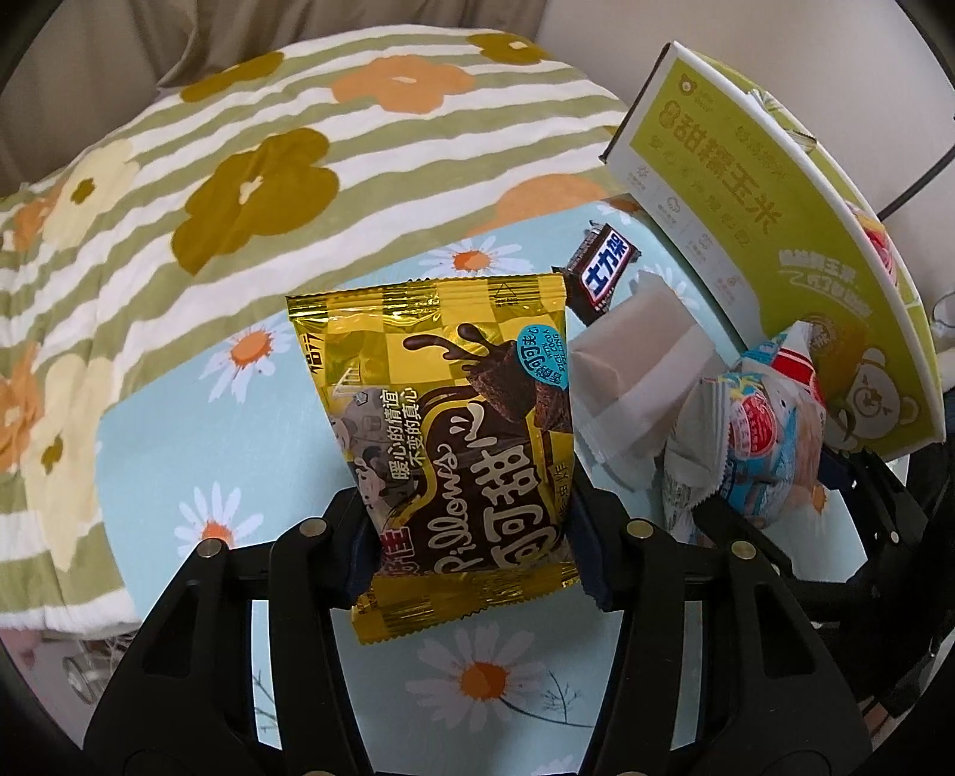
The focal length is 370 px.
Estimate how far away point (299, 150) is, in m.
0.456
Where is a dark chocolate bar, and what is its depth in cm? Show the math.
Pixel: (603, 268)
Opposite edges: (571, 257), (615, 287)
Size in the image = sqrt((615 - 571)^2 + (287 - 257)^2) = 53 px
True size ≈ 2.9 cm
Distance from the camera = focal length * true size / size in the image = 370 * 2.9 / 53 = 20.2 cm
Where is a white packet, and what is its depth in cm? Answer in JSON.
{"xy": [640, 382], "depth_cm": 15.0}
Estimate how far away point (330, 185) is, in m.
0.438
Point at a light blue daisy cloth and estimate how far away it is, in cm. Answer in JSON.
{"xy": [197, 430], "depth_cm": 13.7}
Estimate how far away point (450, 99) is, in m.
0.574
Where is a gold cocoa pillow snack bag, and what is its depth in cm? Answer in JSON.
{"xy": [459, 430], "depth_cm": 8.7}
